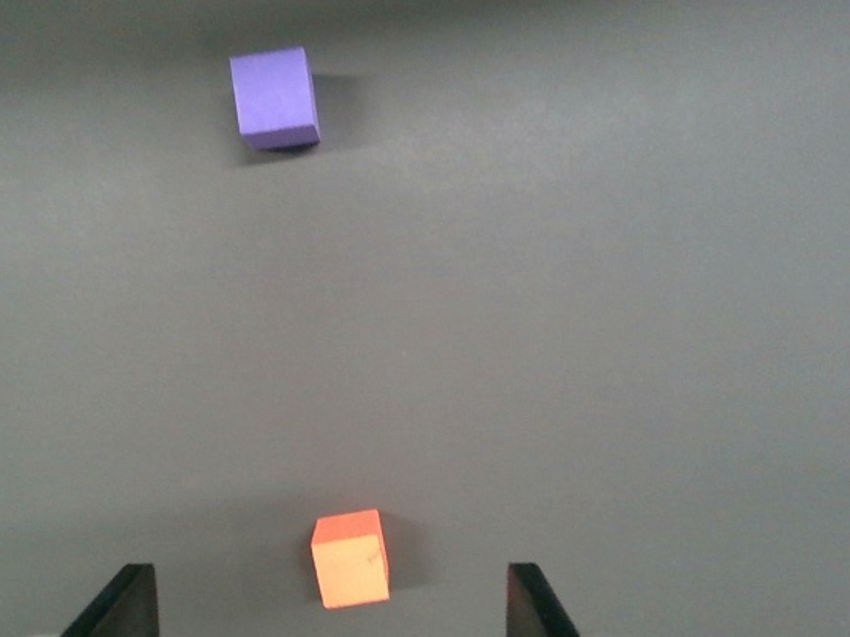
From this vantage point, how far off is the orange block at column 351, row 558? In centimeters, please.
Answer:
54.0 cm or so.
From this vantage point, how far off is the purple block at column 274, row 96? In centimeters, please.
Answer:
48.6 cm or so.
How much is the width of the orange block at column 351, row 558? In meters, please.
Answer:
Something like 0.066 m.
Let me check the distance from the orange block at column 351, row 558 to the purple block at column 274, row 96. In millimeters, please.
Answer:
approx 402 mm
